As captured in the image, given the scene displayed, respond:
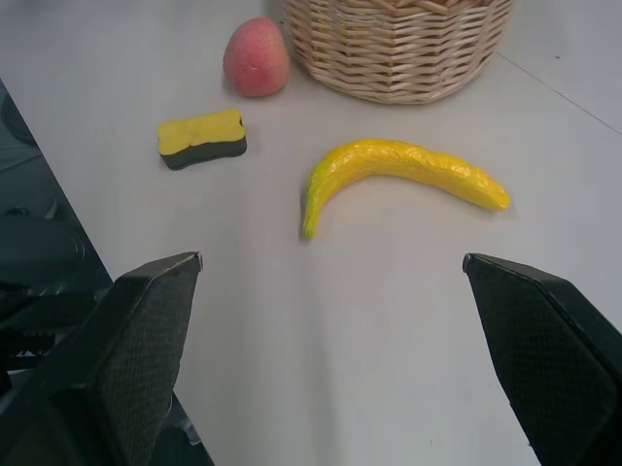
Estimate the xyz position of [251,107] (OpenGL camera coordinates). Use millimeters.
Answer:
(-50, 114, -348)

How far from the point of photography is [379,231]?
11.08 inches

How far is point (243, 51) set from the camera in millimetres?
314

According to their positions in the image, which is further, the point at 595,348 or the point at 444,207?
the point at 444,207

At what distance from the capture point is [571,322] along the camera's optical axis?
6.4cm

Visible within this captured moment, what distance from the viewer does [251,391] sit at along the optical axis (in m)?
0.23

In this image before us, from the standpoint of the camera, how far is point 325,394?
0.23 meters

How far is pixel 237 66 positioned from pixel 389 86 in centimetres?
12.7

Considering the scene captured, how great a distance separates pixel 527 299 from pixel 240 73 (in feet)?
1.00

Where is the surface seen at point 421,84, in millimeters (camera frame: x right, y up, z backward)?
(94, 120, -311)

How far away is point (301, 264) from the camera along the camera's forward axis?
0.896 feet

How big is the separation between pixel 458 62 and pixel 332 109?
0.11 m

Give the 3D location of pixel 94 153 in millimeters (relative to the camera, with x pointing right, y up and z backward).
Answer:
(-186, 69, -335)

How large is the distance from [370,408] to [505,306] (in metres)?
0.17

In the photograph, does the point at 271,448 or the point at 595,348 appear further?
the point at 271,448

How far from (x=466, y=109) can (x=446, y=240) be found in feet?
0.44

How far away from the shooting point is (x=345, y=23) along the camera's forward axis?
0.29 metres

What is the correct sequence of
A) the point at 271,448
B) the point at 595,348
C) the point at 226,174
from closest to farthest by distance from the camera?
the point at 595,348 < the point at 271,448 < the point at 226,174

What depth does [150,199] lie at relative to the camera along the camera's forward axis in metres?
0.31

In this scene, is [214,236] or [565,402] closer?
[565,402]

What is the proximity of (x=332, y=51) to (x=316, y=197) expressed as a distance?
133mm

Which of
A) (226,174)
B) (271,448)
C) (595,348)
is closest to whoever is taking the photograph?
(595,348)

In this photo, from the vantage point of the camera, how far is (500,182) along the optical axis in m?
0.30
